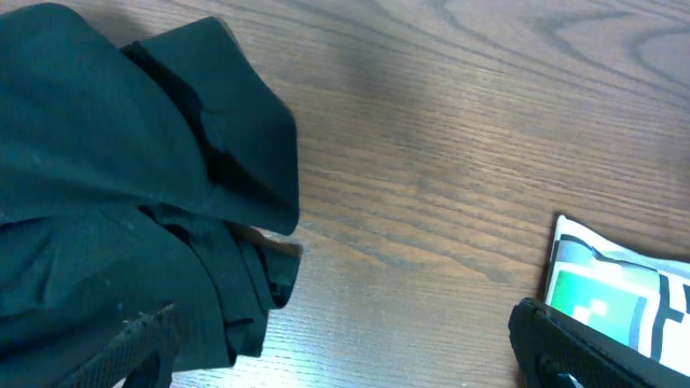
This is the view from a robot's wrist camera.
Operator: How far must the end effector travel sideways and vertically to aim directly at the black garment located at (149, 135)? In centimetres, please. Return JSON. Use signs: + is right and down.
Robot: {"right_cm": -12.8, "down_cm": -0.7}
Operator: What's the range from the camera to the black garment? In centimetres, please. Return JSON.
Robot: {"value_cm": 22.6}
